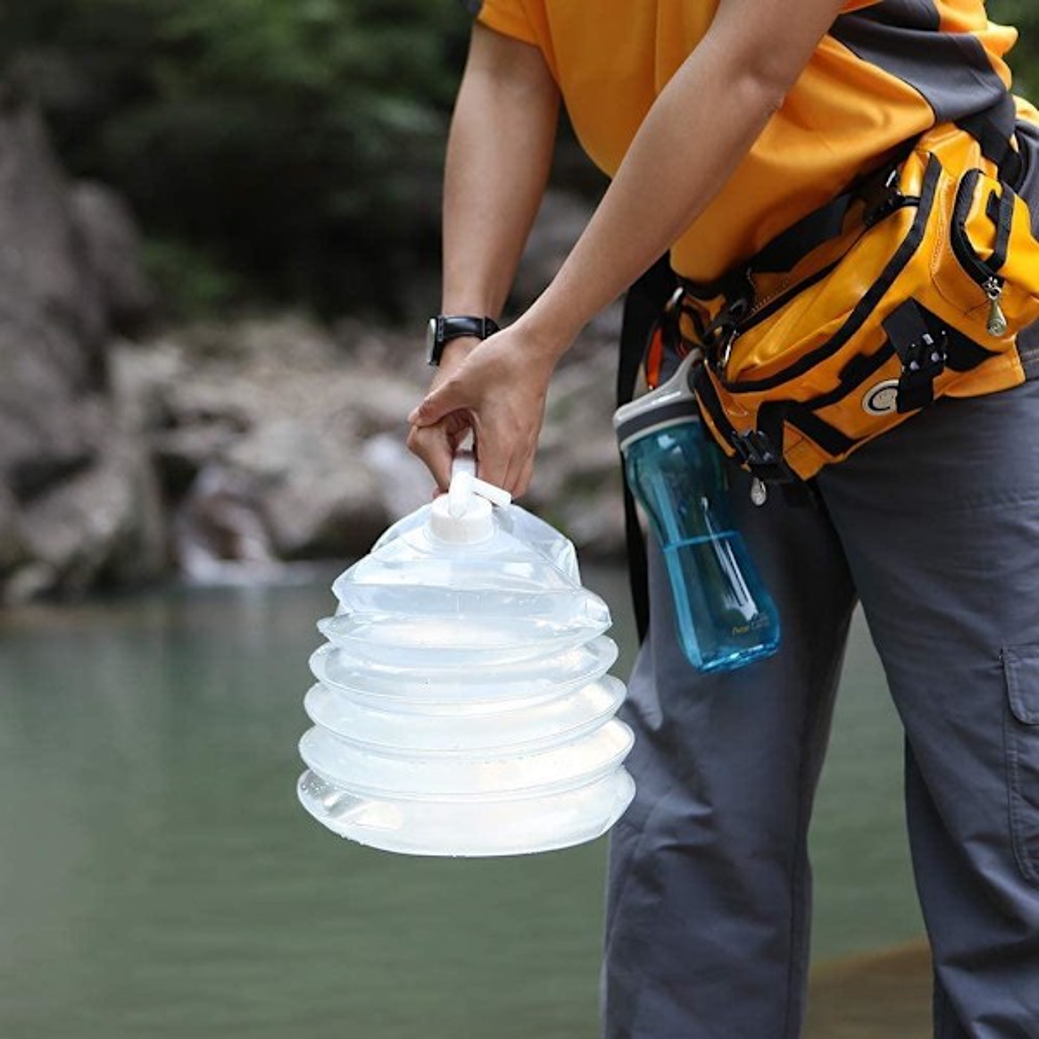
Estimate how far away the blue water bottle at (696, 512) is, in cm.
297.8
